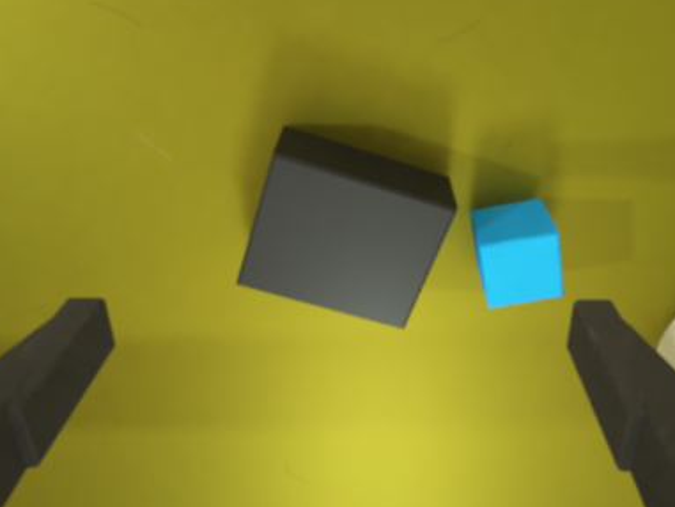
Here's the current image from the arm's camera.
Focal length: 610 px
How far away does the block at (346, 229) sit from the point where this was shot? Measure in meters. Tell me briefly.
0.202 m.

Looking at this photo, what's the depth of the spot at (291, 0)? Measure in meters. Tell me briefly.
Its depth is about 0.190 m.

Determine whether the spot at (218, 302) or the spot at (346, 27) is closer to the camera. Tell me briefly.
The spot at (346, 27) sits closer.

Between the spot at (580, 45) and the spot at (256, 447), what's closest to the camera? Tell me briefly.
I'd say the spot at (580, 45).

